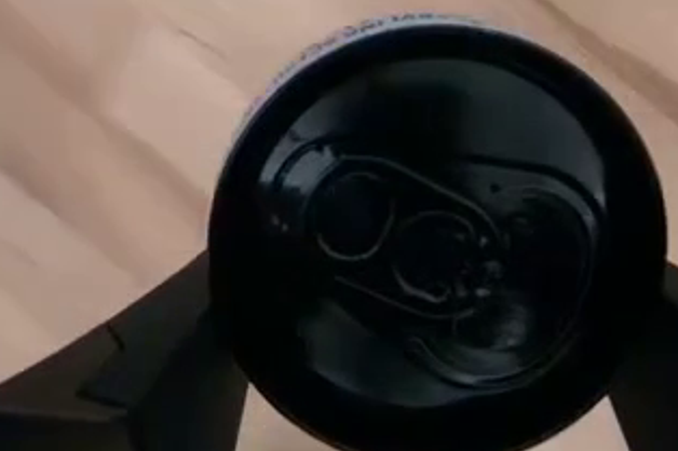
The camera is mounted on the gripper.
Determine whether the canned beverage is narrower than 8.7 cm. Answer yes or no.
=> yes
